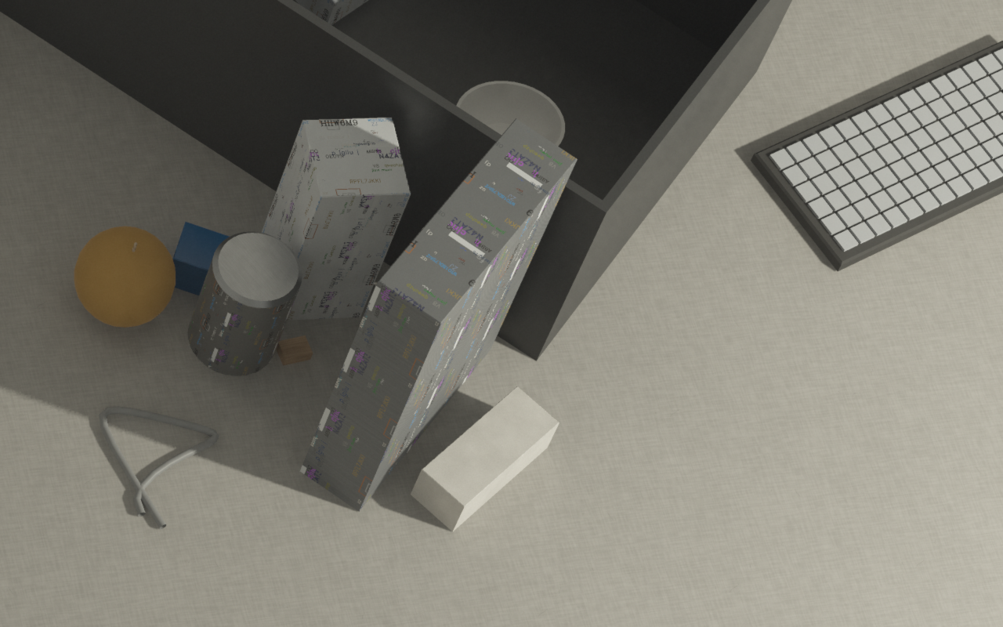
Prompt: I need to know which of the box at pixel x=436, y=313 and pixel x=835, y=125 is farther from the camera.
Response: Pixel x=835, y=125

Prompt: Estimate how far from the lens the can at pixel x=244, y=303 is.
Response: About 12.0 ft

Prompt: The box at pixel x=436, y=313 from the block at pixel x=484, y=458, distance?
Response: About 0.9 ft

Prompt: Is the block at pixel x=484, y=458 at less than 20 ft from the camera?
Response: Yes

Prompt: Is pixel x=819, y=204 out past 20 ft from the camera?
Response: No

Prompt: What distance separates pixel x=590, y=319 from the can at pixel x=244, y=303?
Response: About 1.2 ft

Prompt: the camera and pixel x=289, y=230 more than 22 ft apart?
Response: No

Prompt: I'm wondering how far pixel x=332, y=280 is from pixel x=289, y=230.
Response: About 0.2 ft

